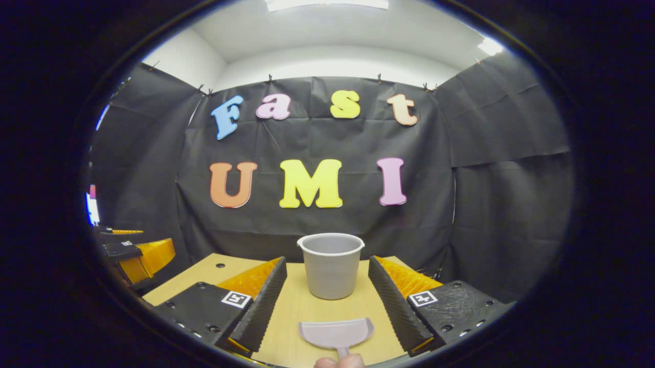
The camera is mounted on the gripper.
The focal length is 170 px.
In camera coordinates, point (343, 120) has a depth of 83.4cm.
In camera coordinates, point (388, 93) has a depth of 84.2cm.
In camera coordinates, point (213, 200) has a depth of 77.5cm.
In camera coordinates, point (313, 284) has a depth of 43.5cm.
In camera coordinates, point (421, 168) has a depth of 84.0cm.
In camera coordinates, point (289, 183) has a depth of 82.4cm.
